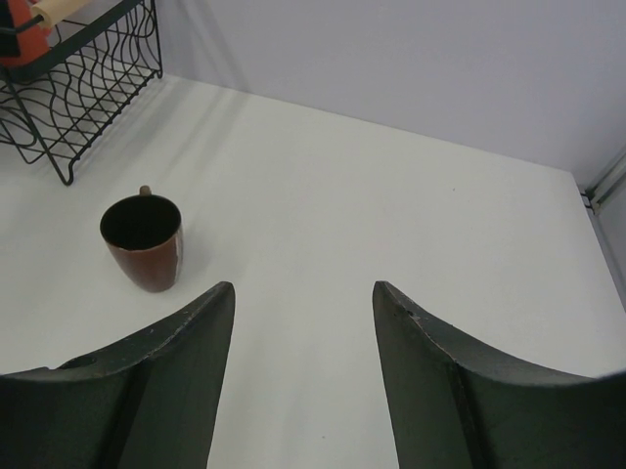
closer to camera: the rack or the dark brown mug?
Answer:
the dark brown mug
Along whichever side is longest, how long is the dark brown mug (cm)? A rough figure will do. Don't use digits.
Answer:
nine centimetres
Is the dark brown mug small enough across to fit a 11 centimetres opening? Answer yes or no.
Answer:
yes
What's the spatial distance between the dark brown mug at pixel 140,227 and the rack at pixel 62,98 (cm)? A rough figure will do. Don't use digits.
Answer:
thirty-four centimetres
